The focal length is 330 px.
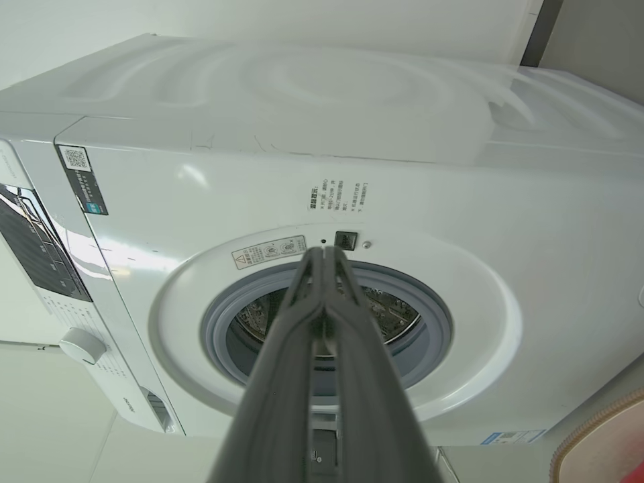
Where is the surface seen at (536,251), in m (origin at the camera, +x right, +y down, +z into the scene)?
(0.209, 0.010, 0.322)

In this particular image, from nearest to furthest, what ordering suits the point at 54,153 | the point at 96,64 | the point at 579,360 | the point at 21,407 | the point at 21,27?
the point at 54,153 → the point at 96,64 → the point at 579,360 → the point at 21,27 → the point at 21,407

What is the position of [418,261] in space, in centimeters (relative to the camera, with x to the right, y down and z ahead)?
(10.2, 2.1, 35.6)

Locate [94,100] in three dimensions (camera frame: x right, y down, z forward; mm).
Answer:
(-217, -134, 304)

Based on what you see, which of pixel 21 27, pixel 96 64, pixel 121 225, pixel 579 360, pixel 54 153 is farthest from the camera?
pixel 21 27

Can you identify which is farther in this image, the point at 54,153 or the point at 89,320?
the point at 89,320

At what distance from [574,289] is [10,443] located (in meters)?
1.694

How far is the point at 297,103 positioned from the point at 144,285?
254mm

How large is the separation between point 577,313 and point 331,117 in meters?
0.367

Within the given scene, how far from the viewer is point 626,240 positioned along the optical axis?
1.037ft

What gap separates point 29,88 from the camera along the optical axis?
0.315 meters

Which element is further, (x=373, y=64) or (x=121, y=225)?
(x=373, y=64)

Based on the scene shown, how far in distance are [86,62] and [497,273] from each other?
0.541m

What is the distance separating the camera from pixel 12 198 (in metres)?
0.289

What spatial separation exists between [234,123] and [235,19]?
20.88 inches

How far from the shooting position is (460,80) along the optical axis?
0.513 m

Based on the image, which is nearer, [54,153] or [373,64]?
[54,153]

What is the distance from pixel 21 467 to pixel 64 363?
15.21 inches

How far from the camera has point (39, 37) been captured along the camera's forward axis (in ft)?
2.170

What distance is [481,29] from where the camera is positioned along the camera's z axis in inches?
27.94

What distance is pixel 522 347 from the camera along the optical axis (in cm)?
42.8

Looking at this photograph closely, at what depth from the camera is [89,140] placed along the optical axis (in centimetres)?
24.9

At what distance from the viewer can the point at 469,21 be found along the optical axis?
69.9 centimetres
